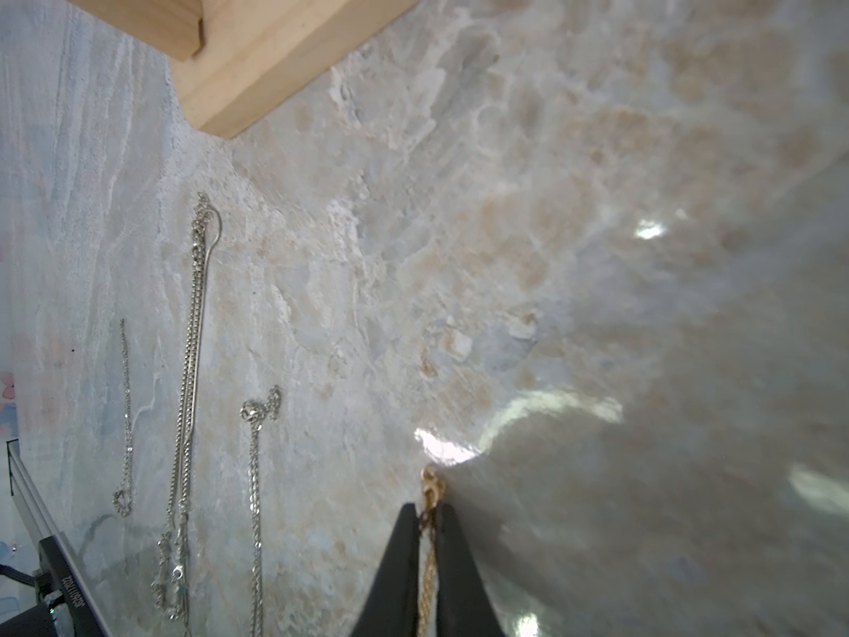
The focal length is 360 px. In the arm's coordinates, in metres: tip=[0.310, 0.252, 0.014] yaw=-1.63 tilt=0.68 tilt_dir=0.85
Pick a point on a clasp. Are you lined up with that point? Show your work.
Clasp: pixel (431, 486)
Going straight down, the gripper lands at: (434, 522)
Error right in the picture ≈ -0.003 m
Error up in the picture ≈ 0.007 m
Picture right, in the arm's axes = (cos(yaw), sin(yaw)) = (cos(-1.63), sin(-1.63)) = (-0.059, -0.998)
Picture up, in the arm's axes = (-sin(yaw), cos(yaw)) = (0.998, -0.059)
Move = error right × picture right + error up × picture up = -0.003 × (-0.059, -0.998) + 0.007 × (0.998, -0.059) = (0.007, 0.003) m
Target = tip + move = (0.310, 0.252) + (0.007, 0.003) = (0.317, 0.255) m
Distance to move = √(0.007² + 0.003²) = 0.008 m
Lined up (within 0.02 m)? 0.008 < 0.02, so yes
